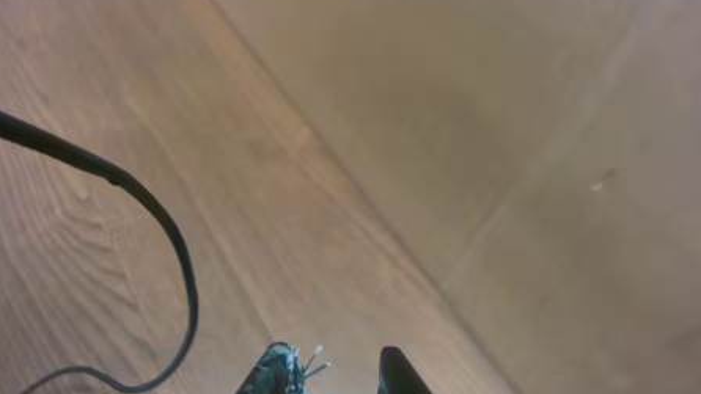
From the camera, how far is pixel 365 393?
0.44 metres

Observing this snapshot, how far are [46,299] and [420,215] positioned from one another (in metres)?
0.34

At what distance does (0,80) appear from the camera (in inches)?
22.88

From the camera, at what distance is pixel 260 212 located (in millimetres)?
534

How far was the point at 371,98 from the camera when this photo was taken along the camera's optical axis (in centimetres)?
49.5

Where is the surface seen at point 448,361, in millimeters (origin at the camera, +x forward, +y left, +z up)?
(471, -90, -151)

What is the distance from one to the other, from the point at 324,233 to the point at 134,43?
0.37 m

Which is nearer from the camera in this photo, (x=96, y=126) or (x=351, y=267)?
(x=351, y=267)

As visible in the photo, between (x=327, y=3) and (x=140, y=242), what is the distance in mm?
296

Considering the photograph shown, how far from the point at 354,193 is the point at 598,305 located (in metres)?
0.28

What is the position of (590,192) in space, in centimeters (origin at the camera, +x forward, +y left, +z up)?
(33.0, -15.5, 0.3)

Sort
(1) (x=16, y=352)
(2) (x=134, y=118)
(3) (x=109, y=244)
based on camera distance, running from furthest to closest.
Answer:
(2) (x=134, y=118), (3) (x=109, y=244), (1) (x=16, y=352)

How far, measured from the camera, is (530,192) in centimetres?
37.2

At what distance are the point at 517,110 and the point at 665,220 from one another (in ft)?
0.38

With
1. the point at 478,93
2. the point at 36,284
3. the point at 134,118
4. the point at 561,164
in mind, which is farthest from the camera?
the point at 134,118

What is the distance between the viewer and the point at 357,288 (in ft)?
1.64

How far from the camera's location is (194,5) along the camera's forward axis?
73.1cm

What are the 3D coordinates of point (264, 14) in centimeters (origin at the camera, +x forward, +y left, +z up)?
(62.2, 10.6, 22.5)

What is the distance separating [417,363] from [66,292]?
0.32 m

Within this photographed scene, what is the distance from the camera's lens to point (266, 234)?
20.44 inches

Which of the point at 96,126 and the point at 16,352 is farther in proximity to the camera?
the point at 96,126

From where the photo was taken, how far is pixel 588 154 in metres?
0.32
